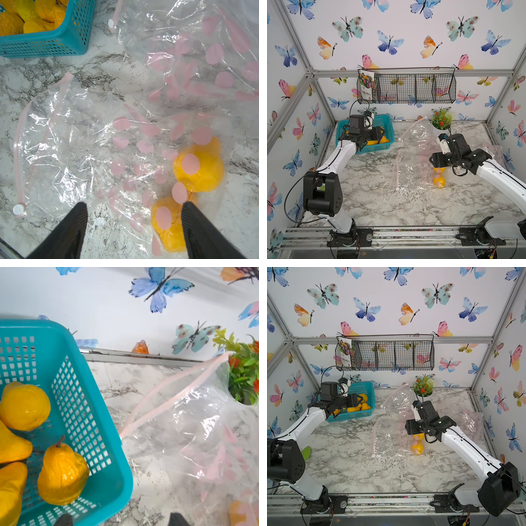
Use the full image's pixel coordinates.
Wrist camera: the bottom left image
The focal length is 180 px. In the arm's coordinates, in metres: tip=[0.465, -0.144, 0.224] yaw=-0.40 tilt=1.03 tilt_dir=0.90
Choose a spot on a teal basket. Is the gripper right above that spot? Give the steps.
Teal basket: pixel (103, 422)
Going straight down, the gripper lands at: (60, 523)
Offset right in the image ≈ 0.022 m
Offset up in the image ≈ 0.106 m
Image right, in the arm's axes = (cos(yaw), sin(yaw)) = (cos(-0.40), sin(-0.40)) = (0.921, -0.389)
Image up, in the arm's axes = (-sin(yaw), cos(yaw)) = (0.389, 0.921)
Move = offset right × image right + offset up × image up = 0.022 × (0.921, -0.389) + 0.106 × (0.389, 0.921) = (0.061, 0.089) m
New position = tip + move = (0.465, -0.144) + (0.061, 0.089) = (0.526, -0.055) m
Length of the move = √(0.061² + 0.089²) = 0.108 m
Lined up (within 0.02 m)? 0.108 ≥ 0.02, so no
